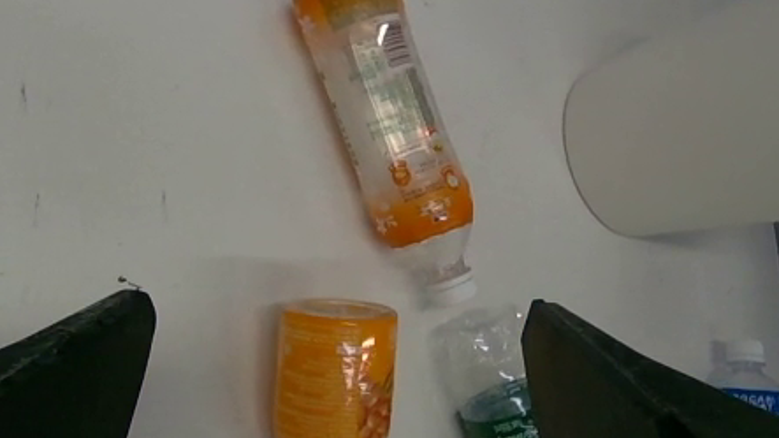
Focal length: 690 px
> Looking at the image, how far left or right of the fingertips is the green label located at x=509, y=431? Write numbers in words.
ten centimetres to the right
> depth of the white bin located at x=749, y=106
Write numbers in words.
forty-six centimetres
> Do I correct left or right to get aligned with the white bin located at x=749, y=106?
right
> What is the remaining forward travel for the fingers to reach the green label located at x=509, y=431? Write numbers in words.
ten centimetres
